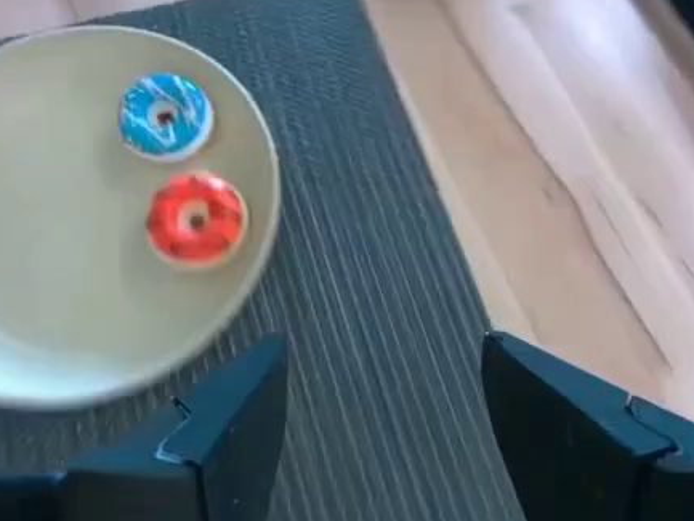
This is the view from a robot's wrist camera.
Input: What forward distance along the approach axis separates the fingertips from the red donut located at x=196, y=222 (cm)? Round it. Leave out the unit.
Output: 15
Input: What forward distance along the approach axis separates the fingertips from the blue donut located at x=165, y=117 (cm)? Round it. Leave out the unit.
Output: 18
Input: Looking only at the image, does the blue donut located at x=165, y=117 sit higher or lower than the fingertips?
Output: higher
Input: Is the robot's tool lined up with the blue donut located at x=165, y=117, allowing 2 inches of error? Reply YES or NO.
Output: NO
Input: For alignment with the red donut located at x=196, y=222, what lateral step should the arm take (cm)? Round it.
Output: left by 8
